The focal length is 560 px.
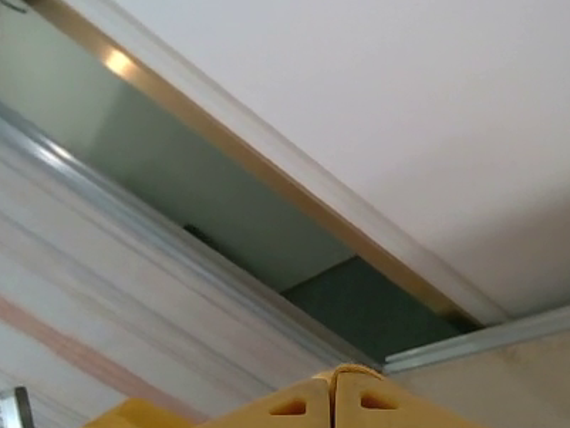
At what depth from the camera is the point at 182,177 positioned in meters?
3.546

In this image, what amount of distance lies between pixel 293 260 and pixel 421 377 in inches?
107.41

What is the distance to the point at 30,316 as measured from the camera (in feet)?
2.879

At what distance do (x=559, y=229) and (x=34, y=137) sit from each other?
0.839m

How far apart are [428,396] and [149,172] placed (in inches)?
116.97

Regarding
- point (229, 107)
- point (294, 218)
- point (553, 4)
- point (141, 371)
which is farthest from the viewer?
point (294, 218)

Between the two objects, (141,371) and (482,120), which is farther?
(141,371)

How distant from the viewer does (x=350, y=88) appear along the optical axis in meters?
0.717

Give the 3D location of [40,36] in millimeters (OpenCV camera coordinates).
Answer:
(-1342, -981, 3169)

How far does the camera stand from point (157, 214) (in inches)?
39.95

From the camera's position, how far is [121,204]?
98.9 centimetres

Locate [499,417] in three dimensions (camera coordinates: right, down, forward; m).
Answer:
(0.298, 0.282, 0.757)

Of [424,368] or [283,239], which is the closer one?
[424,368]

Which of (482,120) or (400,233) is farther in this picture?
(400,233)

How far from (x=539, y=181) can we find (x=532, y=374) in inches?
10.67

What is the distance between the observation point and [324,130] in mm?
793

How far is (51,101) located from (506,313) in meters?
3.277

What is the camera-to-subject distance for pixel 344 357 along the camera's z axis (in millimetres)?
1098

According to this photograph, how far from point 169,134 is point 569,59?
2950 millimetres

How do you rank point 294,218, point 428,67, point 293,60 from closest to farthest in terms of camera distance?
point 428,67, point 293,60, point 294,218

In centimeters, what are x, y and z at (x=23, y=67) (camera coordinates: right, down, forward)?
(-154.5, -87.1, 342.4)

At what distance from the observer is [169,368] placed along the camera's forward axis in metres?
0.952

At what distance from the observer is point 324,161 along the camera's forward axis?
844mm
